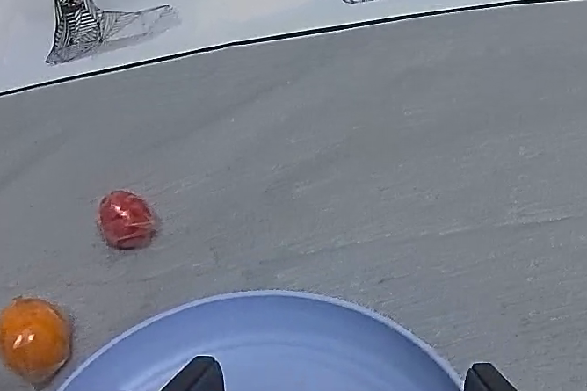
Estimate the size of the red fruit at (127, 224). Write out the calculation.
Actual span ≈ 3.2 cm
Edges: (127, 191), (127, 249)
Span in the image = 249 - 191 = 58 px
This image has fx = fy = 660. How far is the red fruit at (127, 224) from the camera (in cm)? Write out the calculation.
Depth = focal length × actual span / span in the image = 660 × 3.2 / 58 = 36.4 cm
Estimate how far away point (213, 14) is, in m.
0.510
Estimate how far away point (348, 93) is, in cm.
41.4
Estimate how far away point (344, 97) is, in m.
0.412
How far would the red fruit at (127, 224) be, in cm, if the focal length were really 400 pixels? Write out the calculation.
Depth = focal length × actual span / span in the image = 400 × 3.2 / 58 = 22.1 cm
